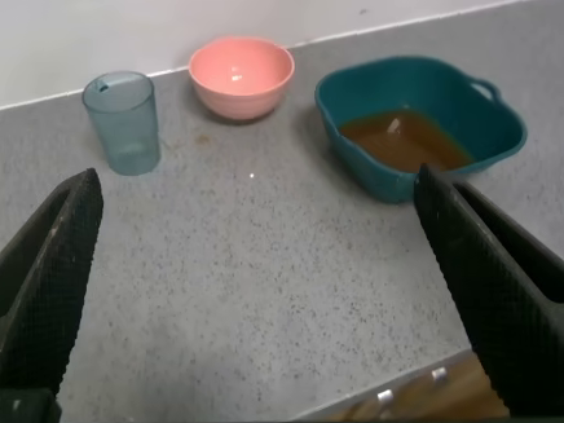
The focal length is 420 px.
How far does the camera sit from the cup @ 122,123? 0.482 m
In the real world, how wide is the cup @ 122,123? 0.076 m
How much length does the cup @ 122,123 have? 0.128 m
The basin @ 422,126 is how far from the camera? 0.579 m
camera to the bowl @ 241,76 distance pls 0.641 m
